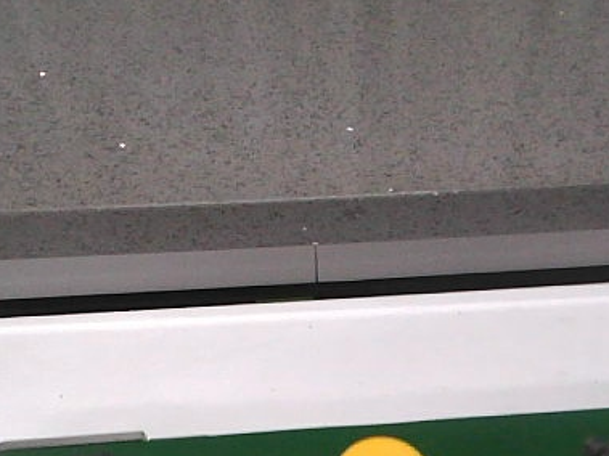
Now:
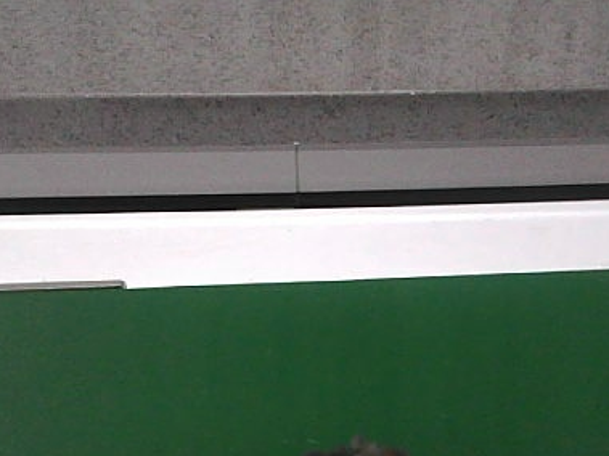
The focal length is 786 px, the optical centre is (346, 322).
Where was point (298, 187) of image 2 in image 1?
[317, 278]
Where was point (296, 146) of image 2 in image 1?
[315, 246]
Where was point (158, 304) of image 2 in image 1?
out of view
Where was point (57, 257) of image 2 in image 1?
[73, 368]
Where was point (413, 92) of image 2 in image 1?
[436, 192]
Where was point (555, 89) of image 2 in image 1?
[585, 184]
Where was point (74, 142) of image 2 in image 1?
[87, 250]
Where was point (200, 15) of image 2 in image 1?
[211, 98]
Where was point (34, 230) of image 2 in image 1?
[49, 335]
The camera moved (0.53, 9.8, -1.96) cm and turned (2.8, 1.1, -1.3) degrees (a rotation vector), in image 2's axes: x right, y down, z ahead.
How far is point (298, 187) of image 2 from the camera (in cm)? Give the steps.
Match in image 1: (317, 278)
Lens distortion: small
Without the rotation = (317, 278) rotated by (-2.8, -1.1, 1.3) degrees = (303, 316)
Disparity in y = 316 - 187 = 129 px
Pixels from centre = 316 - 322 = -6 px
Depth = (focal length · move down - pixels from centre · move ahead) / disparity = (786 · 9.8 - (-6) · (-1.96)) / 129 = (7702.8 - 11.76) / 129 = 7691.04 / 129 = 59.6 cm
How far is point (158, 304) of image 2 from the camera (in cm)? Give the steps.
Match in image 1: out of view, so can't triangulate
Estimated depth ≈ 41.9 cm
